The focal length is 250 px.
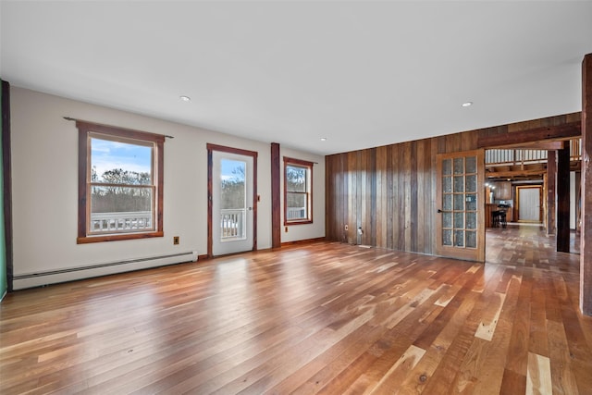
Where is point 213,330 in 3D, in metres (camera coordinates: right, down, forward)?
(-0.68, 1.09, 2.07)

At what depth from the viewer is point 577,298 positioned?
2738mm

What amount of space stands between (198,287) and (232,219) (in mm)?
2209

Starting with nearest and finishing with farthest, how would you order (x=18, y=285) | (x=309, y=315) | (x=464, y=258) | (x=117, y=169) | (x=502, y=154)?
(x=309, y=315) < (x=18, y=285) < (x=117, y=169) < (x=464, y=258) < (x=502, y=154)

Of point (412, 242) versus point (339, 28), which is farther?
point (412, 242)

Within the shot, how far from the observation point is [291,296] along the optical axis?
9.23 feet

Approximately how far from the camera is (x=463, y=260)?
15.2ft

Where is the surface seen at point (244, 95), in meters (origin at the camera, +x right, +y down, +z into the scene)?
(-0.65, -1.29, 3.20)

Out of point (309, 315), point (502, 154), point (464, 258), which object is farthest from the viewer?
point (502, 154)

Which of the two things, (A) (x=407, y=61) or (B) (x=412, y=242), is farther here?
(B) (x=412, y=242)

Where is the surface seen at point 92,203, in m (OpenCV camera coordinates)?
(-2.91, 0.08, 3.59)

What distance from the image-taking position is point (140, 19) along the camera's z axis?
1.87 m

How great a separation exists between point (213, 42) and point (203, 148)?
279cm

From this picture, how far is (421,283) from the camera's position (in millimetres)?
3266

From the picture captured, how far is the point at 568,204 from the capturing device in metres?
5.55

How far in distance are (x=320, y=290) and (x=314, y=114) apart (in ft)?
8.40

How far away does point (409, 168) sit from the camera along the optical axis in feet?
18.0

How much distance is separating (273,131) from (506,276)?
441cm

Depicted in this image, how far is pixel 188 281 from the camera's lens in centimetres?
334

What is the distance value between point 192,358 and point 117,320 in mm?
1058

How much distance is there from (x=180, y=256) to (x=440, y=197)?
5.01 m

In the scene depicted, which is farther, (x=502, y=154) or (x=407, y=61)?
(x=502, y=154)

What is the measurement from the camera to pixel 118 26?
194 cm
